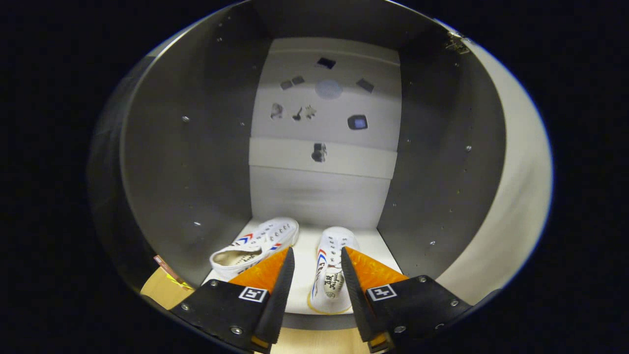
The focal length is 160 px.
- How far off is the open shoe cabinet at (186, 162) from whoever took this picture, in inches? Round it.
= 6
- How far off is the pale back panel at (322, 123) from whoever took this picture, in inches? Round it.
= 13
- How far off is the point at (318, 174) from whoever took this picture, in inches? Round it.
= 14
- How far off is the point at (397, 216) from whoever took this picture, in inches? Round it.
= 12
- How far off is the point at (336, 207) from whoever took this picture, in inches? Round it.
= 15
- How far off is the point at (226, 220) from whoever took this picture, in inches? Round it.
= 11
